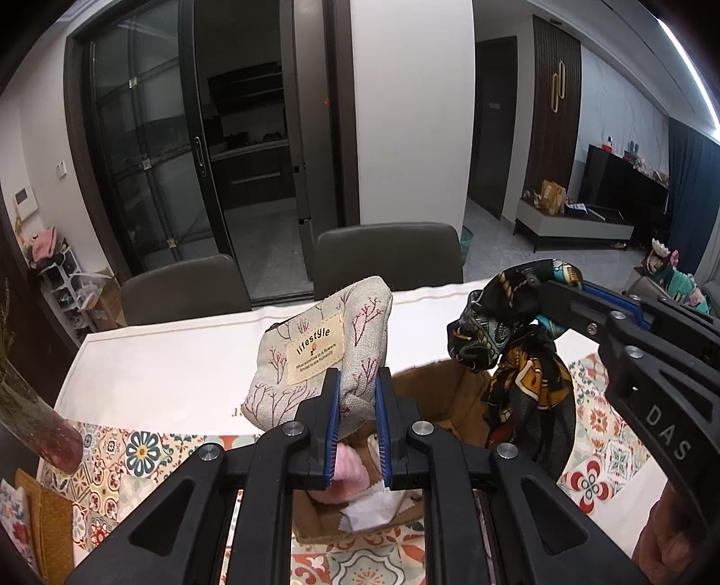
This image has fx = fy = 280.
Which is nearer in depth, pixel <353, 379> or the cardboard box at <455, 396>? pixel <353, 379>
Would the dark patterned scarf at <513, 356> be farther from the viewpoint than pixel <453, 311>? no
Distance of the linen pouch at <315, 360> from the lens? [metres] 0.146 metres
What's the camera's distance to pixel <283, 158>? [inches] 109.6 inches
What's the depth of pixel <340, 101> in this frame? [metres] 0.964 metres
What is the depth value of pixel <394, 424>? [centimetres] 8.3 centimetres
